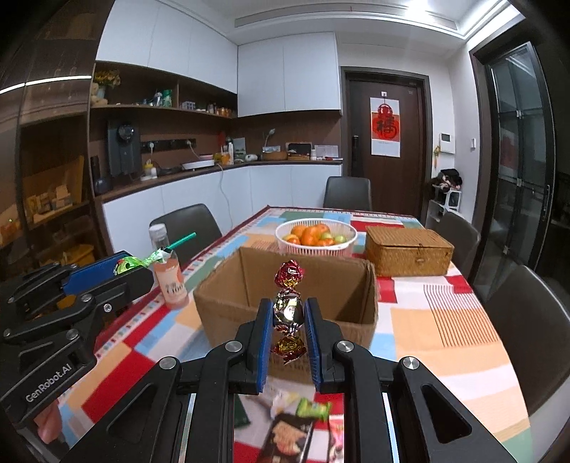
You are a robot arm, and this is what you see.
Going by depth from the camera, is the coloured patchwork cloth at (445,320) the nearer one relative to the spot at pixel (374,156)? Reply YES or NO.
=> YES.
Which one is deeper in the image, the spot at pixel (439,96) or the spot at pixel (122,222)?
=> The spot at pixel (439,96).
The spot at pixel (121,166) or the spot at pixel (134,347): which one is farther away from the camera?
=> The spot at pixel (121,166).
What distance separates the spot at pixel (278,183) from the coloured patchwork cloth at (445,320)?
=> 6.3ft.
So how far away from us is the spot at pixel (320,109) in this picture?
=> 5.6ft.
Measure how far the spot at pixel (121,166) and the spot at pixel (134,347) are from each other.
=> 4.2ft.
how far away is the spot at pixel (278,183) from the camera in this shot
=> 6.9ft.
